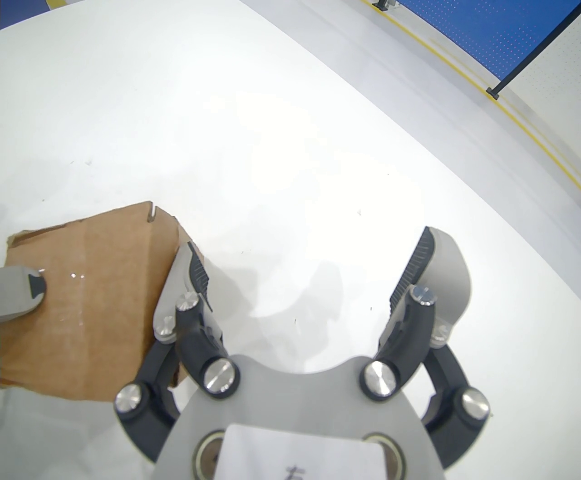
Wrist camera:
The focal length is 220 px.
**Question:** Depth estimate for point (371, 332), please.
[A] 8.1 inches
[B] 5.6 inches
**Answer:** A

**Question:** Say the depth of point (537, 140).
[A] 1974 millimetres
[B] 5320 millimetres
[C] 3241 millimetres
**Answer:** A

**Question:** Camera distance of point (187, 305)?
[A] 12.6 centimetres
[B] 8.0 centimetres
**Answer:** B

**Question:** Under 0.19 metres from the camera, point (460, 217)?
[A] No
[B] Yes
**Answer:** A

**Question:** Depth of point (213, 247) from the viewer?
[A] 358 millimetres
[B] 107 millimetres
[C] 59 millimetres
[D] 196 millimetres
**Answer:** D

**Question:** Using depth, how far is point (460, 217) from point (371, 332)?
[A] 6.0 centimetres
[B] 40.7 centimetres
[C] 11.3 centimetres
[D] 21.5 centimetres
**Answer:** D

